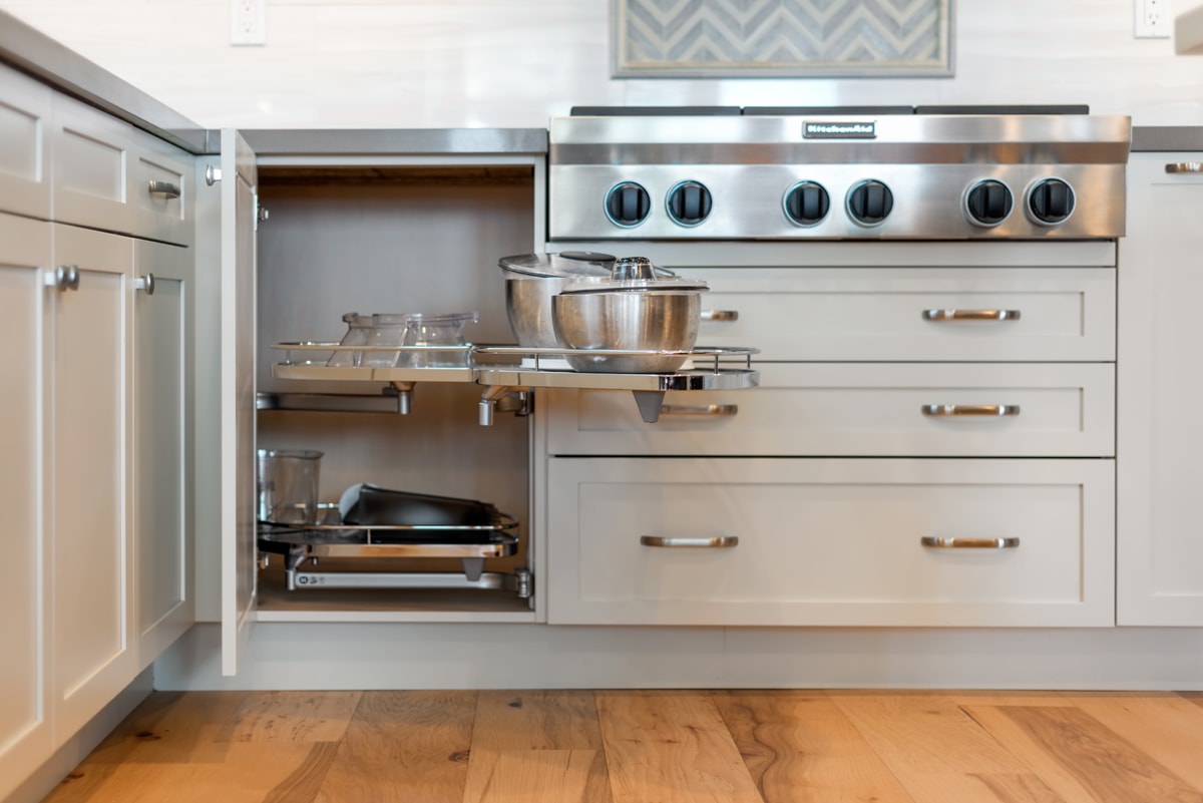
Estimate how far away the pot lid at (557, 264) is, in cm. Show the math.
Endpoints: (498, 264), (614, 264)
Actual span ≈ 16.5 cm
Apparent span = 614 - 498 = 116 px
Focal length ≈ 1080 px
Distance from the camera = focal length * actual span / apparent span = 1080 * 16.5 / 116 = 153.6 cm
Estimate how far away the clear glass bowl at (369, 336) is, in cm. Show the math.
Endpoints: (328, 364), (410, 315)
Actual span ≈ 15.1 cm
Apparent span = sqrt((410 - 328)^2 + (364 - 315)^2) = 96 px
Distance from the camera = focal length * actual span / apparent span = 1080 * 15.1 / 96 = 169.9 cm
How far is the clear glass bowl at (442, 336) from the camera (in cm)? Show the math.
Endpoints: (399, 353), (469, 353)
Actual span ≈ 10.9 cm
Apparent span = 469 - 399 = 70 px
Distance from the camera = focal length * actual span / apparent span = 1080 * 10.9 / 70 = 168.2 cm
